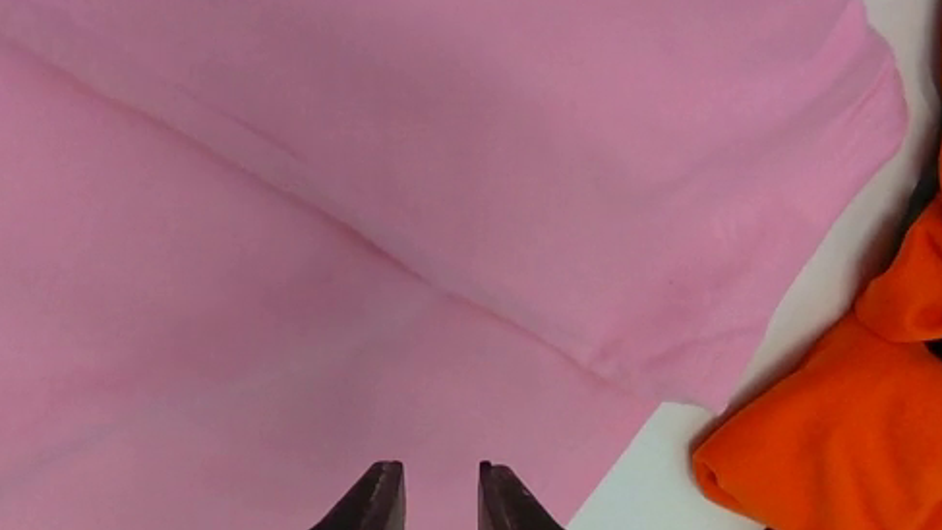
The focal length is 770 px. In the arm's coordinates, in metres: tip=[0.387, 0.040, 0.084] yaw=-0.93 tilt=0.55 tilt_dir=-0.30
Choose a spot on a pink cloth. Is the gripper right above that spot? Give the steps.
Pink cloth: pixel (117, 362)
Where the gripper would land: (314, 317)
Error right in the picture ≈ -0.052 m
Error up in the picture ≈ 0.000 m
Picture right, in the arm's axes = (cos(yaw), sin(yaw)) = (cos(-0.93), sin(-0.93)) = (0.598, -0.802)
Picture up, in the arm's axes = (-sin(yaw), cos(yaw)) = (0.802, 0.598)
Move = error right × picture right + error up × picture up = -0.052 × (0.598, -0.802) + 0.000 × (0.802, 0.598) = (-0.031, 0.042) m
New position = tip + move = (0.387, 0.040) + (-0.031, 0.042) = (0.356, 0.082) m
Distance to move = √((-0.031)² + 0.042²) = 0.052 m
Lined up (within 0.02 m)? 0.052 ≥ 0.02, so no
